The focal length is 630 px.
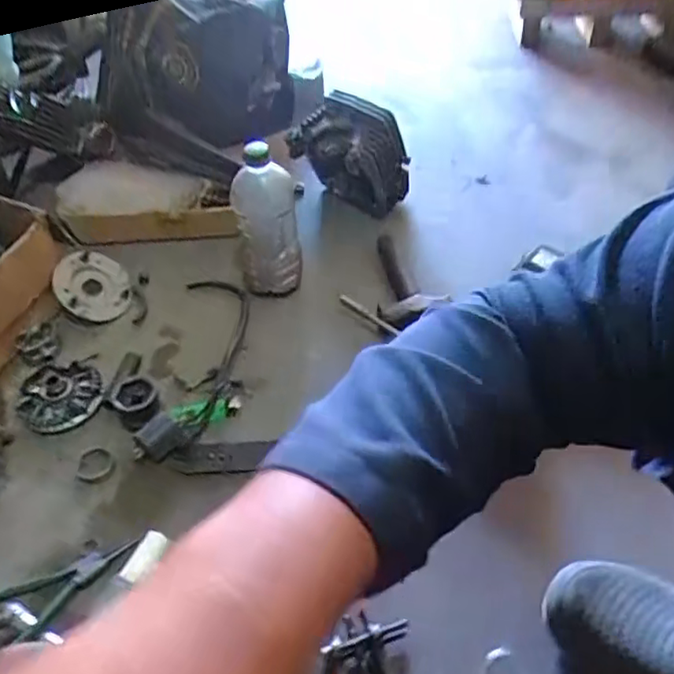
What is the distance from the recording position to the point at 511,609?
1.957ft

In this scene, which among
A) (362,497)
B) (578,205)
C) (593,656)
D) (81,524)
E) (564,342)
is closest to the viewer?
(362,497)

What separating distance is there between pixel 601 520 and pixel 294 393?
36.5 centimetres

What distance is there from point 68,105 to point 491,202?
2.326 ft

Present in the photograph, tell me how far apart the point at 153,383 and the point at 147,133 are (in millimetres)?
510

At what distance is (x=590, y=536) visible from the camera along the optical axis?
0.62 meters

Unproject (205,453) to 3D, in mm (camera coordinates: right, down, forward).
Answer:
(-148, 132, 708)

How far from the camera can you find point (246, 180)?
77.9 centimetres

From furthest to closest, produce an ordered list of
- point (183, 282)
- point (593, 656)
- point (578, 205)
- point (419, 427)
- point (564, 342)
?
point (578, 205), point (183, 282), point (593, 656), point (564, 342), point (419, 427)

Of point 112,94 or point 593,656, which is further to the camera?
point 112,94

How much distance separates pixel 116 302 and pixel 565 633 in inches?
27.12

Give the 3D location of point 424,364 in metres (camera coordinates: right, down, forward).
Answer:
(0.039, 0.013, 0.281)

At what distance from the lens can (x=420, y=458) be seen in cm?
24.5

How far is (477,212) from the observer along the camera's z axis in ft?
3.40

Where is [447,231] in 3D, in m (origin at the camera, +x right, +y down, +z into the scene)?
(0.189, -0.181, 1.067)

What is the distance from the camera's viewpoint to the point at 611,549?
61.6cm

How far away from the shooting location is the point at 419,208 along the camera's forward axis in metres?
1.06

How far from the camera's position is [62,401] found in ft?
2.47

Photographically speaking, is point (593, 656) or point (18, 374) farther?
point (18, 374)

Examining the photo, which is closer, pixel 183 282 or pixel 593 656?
pixel 593 656

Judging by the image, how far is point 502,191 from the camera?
1.01 m

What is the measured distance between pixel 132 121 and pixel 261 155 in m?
0.41

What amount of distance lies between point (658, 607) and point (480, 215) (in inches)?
26.22
